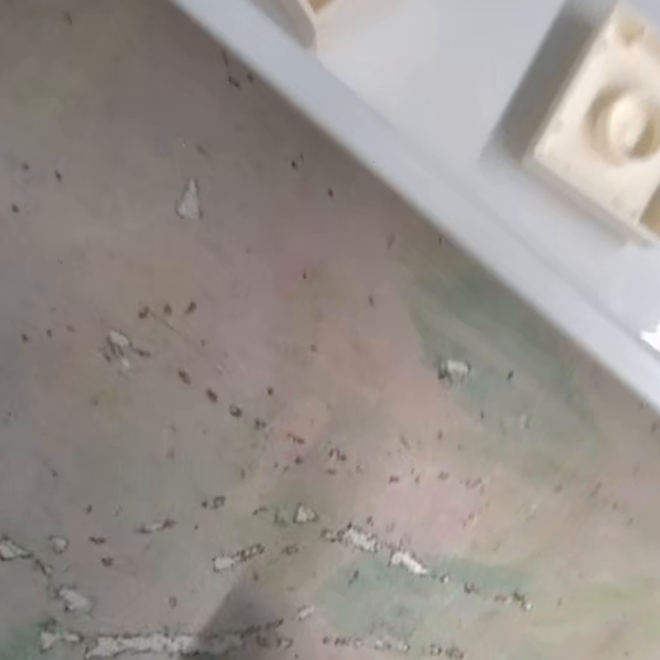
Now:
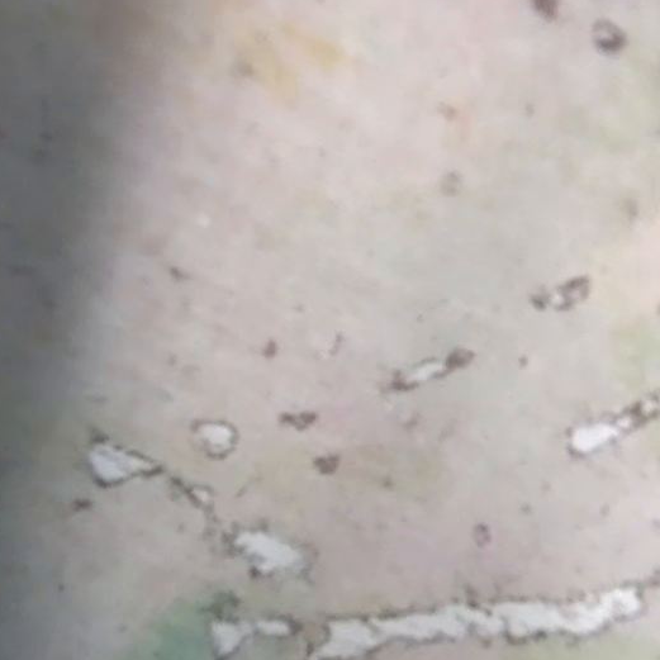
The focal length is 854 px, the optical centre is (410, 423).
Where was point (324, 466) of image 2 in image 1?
[106, 562]
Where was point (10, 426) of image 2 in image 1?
out of view
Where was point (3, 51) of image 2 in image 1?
out of view
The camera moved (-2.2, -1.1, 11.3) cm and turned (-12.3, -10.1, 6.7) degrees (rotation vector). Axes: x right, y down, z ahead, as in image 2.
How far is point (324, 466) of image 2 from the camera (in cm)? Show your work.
Match in image 1: (106, 562)
Lens distortion: small, but non-square pixels can throw off triangulation
Depth by eye ≈ 7.8 cm
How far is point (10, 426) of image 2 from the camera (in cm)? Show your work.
Match in image 1: out of view, so can't triangulate
Depth by eye ≈ 7.7 cm
